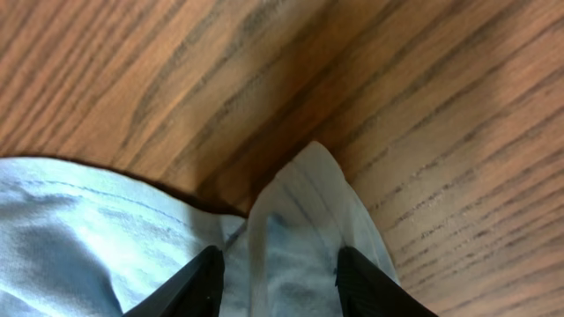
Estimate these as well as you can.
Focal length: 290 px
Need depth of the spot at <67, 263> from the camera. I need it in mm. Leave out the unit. 104
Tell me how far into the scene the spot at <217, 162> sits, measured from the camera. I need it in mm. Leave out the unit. 91
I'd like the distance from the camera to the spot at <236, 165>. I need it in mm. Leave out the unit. 91
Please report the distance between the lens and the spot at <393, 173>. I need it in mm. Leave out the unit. 86
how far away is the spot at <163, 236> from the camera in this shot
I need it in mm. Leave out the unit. 101
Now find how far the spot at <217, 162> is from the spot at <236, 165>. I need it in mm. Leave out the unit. 6
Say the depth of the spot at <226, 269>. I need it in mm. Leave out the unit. 103
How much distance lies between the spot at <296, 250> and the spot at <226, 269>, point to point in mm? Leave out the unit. 27
